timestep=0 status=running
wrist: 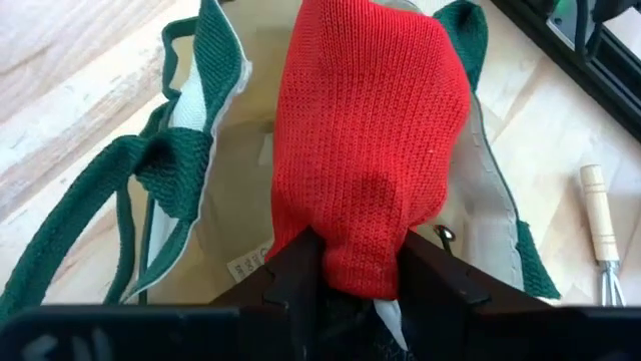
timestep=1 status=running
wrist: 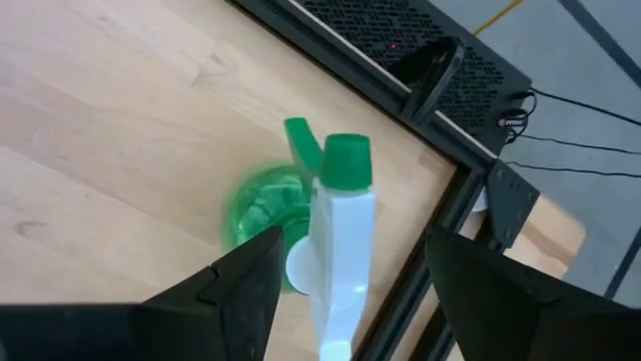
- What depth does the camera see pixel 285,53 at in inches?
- 9.5 in
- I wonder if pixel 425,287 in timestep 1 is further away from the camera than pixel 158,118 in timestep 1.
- yes
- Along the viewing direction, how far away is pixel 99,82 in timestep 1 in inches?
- 8.4 in
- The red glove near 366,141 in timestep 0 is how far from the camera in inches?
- 3.7 in
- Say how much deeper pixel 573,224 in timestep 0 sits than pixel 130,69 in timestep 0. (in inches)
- 3.4 in
